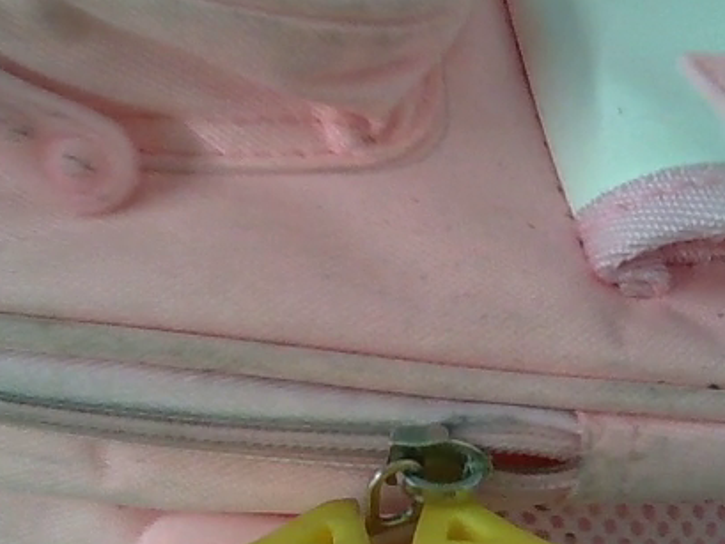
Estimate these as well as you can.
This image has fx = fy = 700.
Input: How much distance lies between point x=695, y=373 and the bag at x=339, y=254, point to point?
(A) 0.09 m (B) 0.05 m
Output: B
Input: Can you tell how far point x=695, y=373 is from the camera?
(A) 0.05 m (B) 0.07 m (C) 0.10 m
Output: C
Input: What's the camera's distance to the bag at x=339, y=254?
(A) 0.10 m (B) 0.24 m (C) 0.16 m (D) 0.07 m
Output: A
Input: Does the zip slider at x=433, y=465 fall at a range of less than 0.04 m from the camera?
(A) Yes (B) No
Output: B
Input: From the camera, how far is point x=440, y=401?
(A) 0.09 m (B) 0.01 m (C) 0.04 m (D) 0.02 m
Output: A
